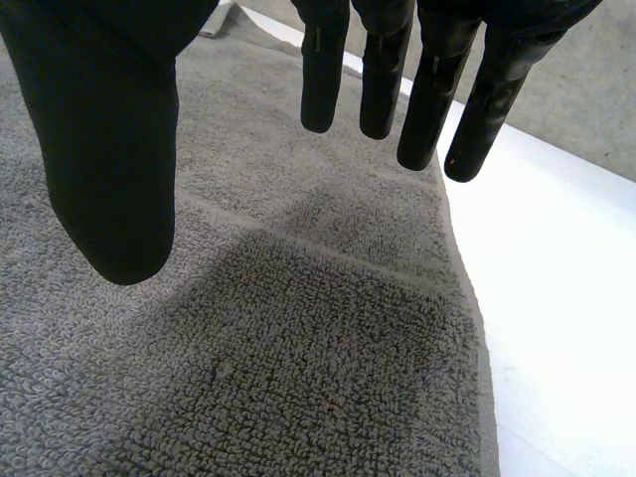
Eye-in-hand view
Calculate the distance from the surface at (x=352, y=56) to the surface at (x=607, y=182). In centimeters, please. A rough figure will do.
It comes to 42 cm.
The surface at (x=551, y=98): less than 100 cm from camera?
yes
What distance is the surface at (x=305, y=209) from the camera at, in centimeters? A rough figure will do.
It's roughly 21 cm from the lens.
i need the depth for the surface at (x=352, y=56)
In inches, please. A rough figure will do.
26 in, roughly.
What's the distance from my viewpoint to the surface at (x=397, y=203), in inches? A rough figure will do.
Somewhere near 10 in.
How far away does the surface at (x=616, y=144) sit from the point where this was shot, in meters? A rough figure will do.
Looks like 0.53 m.
